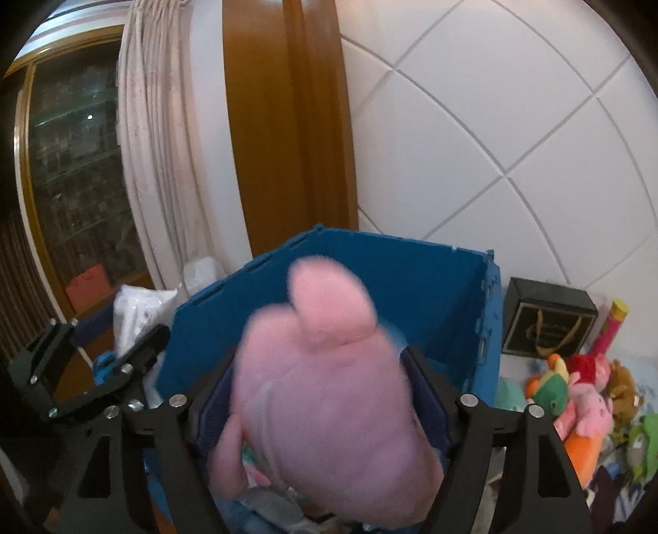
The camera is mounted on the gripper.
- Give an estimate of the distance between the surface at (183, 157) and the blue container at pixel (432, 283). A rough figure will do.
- 1364 mm.
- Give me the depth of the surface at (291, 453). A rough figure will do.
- 78 mm.
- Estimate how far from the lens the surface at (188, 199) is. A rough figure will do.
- 1228 mm.
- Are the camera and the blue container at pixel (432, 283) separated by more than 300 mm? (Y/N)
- Y.
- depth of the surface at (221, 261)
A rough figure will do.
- 1474 mm.
